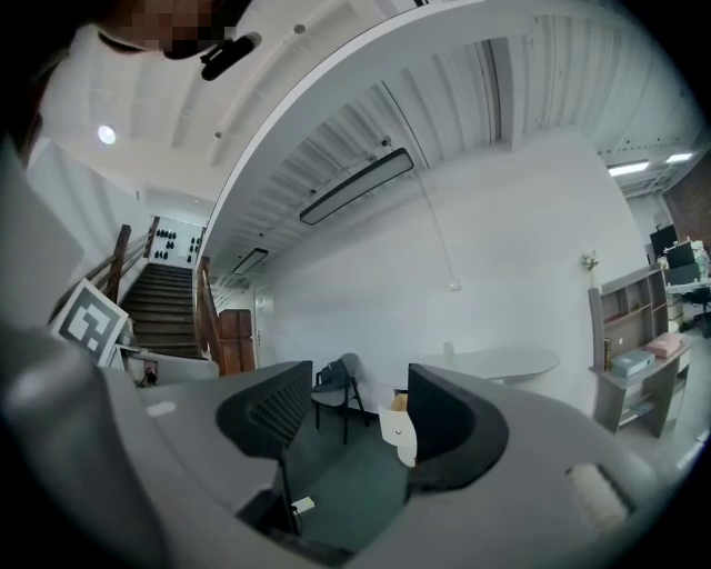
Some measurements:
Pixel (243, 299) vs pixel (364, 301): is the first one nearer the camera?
no
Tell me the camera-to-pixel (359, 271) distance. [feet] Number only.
6.1
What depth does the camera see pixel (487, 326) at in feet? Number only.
3.6
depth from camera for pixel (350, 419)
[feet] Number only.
5.3
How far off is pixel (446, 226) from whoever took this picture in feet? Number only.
4.4
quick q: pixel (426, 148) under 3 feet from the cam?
no
